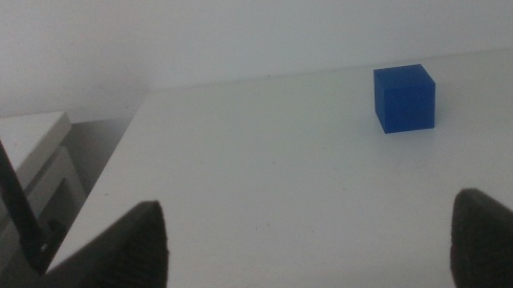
Which half of the photo, right or left, would you crop off to keep the blue cube at 405,89? -> Left
If this photo were printed mirror-reversed across a two-page spread, which page would the blue cube at 405,89 be on, left or right? -> Left
